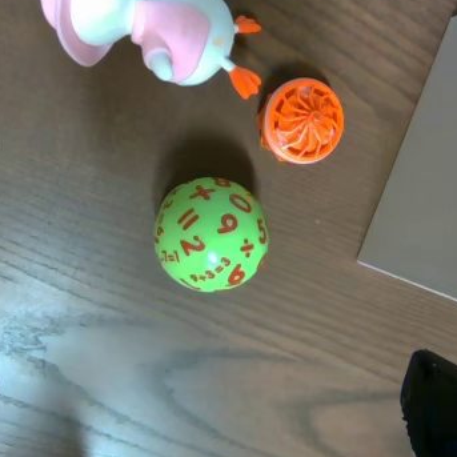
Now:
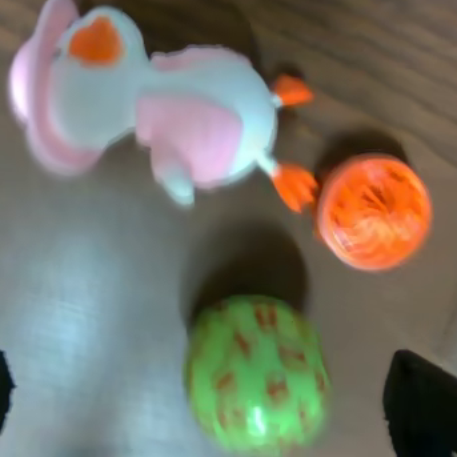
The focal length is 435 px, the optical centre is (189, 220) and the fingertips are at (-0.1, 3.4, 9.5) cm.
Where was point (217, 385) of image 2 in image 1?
[183, 222]
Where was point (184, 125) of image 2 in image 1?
[169, 22]
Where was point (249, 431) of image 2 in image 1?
[207, 256]
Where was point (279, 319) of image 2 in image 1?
[232, 185]
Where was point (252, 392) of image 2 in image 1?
[210, 226]
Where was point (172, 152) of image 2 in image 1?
[159, 42]
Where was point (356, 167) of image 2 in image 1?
[292, 85]
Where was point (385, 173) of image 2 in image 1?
[313, 91]
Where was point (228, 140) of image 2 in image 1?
[199, 37]
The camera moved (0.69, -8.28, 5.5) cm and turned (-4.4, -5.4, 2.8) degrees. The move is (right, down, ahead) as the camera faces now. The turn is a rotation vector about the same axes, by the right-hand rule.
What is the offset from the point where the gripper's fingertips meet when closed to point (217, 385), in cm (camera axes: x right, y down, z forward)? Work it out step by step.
In image 1: (183, 222)
Lens distortion: small
Corrected for the turn = (183, 222) rotated by (4.4, 5.4, -2.8) degrees = (223, 188)
Disparity in y = 188 − 385 = -197 px
Pixels from centre = 188 − 220 = -32 px
Depth = (focal length × move down − pixels from centre × move ahead) ÷ disparity = (435 × (-8.28) − (-32) × 5.5) ÷ (-197) = (-3601.8 − (-176)) ÷ (-197) = -3425.8 ÷ (-197) = 17.4 cm
Right of the camera = (x − centre x) × depth ÷ focal length = (217 − 189) × 17.4 ÷ 435 = 1.1 cm
Down from the camera = (y − centre y) × depth ÷ focal length = (385 − 220) × 17.4 ÷ 435 = 6.6 cm
Offset = (right, down, depth) − fingertips = (1.1, 6.6, 17.4) − (-0.1, 3.4, 9.5) = (1.2, 3.2, 7.9) cm
Between the fingers? no
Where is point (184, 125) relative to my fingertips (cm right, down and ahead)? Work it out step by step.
In image 1: (169, 22)
Lens distortion: small
Corrected for the turn = (169, 22) rotated by (4.4, 5.4, -2.8) degrees = (199, -19)
Disparity in y = -19 − 125 = -144 px
Pixels from centre = -19 − 220 = -239 px
Depth = (focal length × move down − pixels from centre × move ahead) ÷ disparity = (435 × (-8.28) − (-239) × 5.5) ÷ (-144) = (-3601.8 − (-1314.5)) ÷ (-144) = -2287.3 ÷ (-144) = 15.9 cm
Right of the camera = (x − centre x) × depth ÷ focal length = (184 − 189) × 15.9 ÷ 435 = -0.2 cm
Down from the camera = (y − centre y) × depth ÷ focal length = (125 − 220) × 15.9 ÷ 435 = -3.5 cm
Offset = (right, down, depth) − fingertips = (-0.2, -3.5, 15.9) − (-0.1, 3.4, 9.5) = (-0.1, -6.9, 6.4) cm
Between the fingers? no
